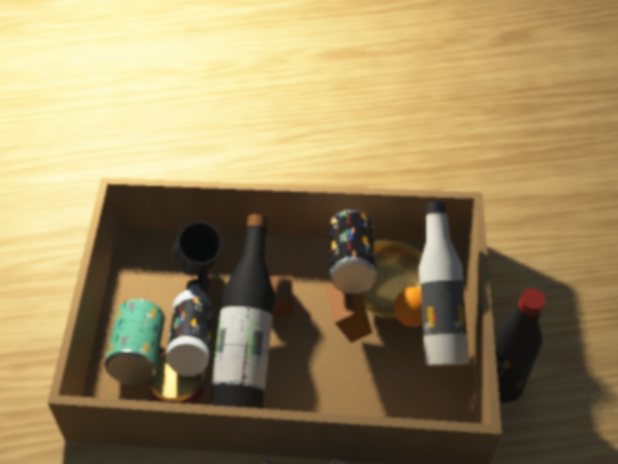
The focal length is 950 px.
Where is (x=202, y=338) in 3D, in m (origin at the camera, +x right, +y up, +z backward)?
(-0.153, -0.153, -1.354)

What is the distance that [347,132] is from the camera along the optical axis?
5.657ft

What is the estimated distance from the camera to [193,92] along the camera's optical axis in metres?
1.784

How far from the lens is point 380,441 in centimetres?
128.9

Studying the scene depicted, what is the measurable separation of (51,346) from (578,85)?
3.479ft

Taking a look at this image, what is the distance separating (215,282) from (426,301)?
35.5 centimetres

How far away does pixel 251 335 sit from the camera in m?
1.346

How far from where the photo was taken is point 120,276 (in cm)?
152.8

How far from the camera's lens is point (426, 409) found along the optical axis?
139.5 centimetres

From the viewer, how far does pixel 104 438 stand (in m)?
1.341

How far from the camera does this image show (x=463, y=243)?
157.4cm

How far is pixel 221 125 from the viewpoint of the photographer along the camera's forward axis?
1734 millimetres

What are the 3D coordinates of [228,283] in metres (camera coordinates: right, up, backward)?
(-0.117, -0.076, -1.384)

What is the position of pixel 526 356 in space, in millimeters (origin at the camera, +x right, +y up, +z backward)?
(289, -166, -1300)
